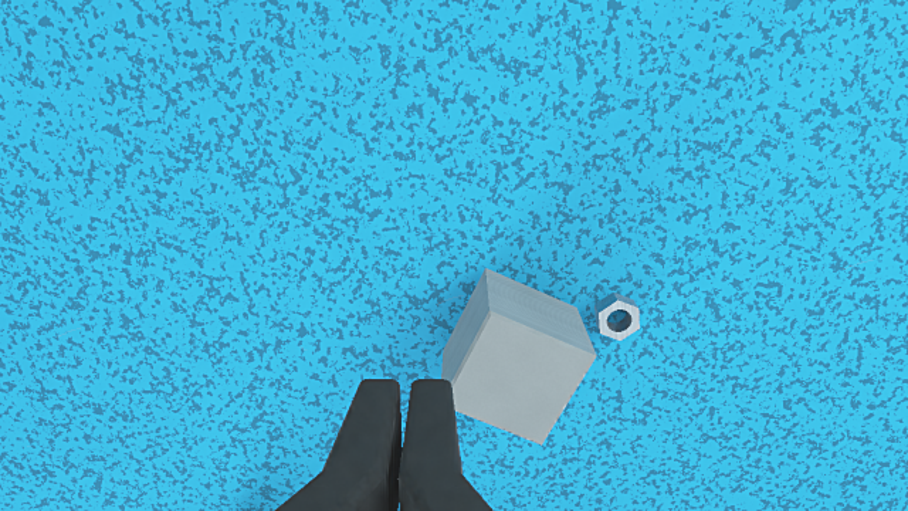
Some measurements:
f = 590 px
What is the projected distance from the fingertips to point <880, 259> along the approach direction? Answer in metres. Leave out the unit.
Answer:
0.129
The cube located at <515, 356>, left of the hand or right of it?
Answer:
right
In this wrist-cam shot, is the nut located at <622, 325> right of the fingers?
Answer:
yes
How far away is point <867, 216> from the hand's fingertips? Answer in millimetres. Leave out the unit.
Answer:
213
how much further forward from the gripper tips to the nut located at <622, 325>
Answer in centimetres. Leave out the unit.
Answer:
12.5
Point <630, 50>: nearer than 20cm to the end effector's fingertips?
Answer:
yes
